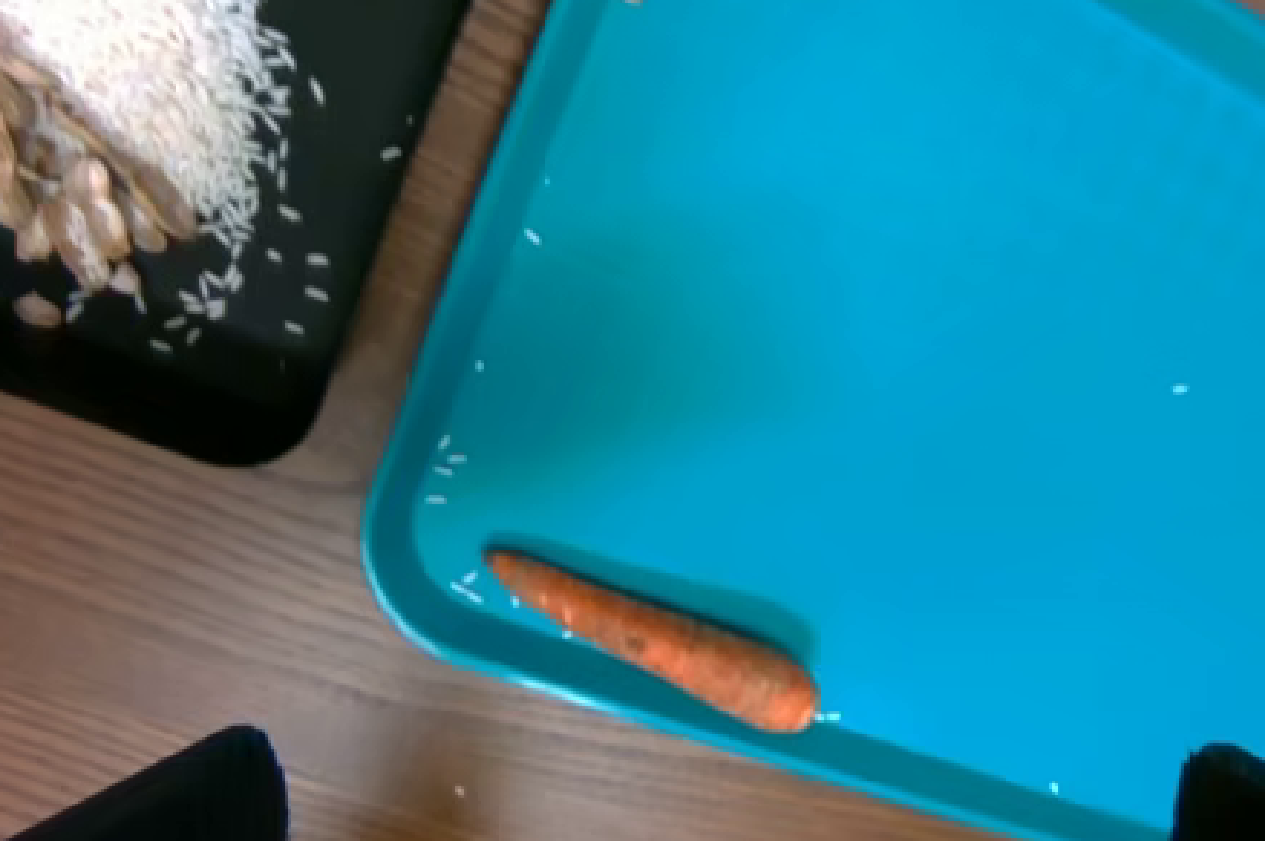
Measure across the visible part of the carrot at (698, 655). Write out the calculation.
Real span ~ 12.6 cm
Endpoints: (492, 552), (814, 713)
Span in pixels = sqrt((814 - 492)**2 + (713 - 552)**2) = 360 px
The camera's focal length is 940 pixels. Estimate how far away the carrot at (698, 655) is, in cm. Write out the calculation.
Depth = focal length * real span / span in pixels = 940 * 12.6 / 360 = 32.9 cm
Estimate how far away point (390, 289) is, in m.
0.298
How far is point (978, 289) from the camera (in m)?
0.323
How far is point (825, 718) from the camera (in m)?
0.366
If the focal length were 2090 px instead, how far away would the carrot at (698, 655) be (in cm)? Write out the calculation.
Depth = focal length * real span / span in pixels = 2090 * 12.6 / 360 = 73.2 cm
